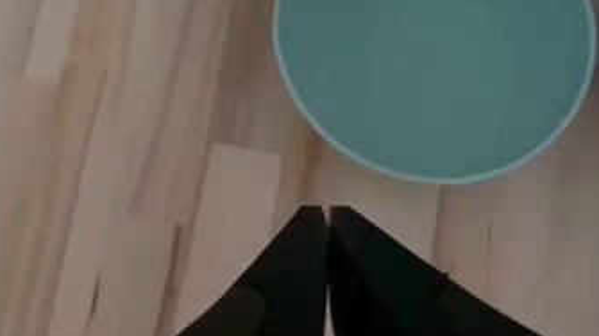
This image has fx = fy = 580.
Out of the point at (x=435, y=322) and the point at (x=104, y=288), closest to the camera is the point at (x=435, y=322).
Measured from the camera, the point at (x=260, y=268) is 7.9 cm away.
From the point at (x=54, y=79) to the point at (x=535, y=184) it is 28.7 cm.
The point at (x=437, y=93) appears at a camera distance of 30.5 cm.
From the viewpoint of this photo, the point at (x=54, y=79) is 33.4 cm away.
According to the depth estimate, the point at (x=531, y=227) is 33.7 cm from the camera.
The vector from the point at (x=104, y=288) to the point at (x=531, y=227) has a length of 24.4 cm.
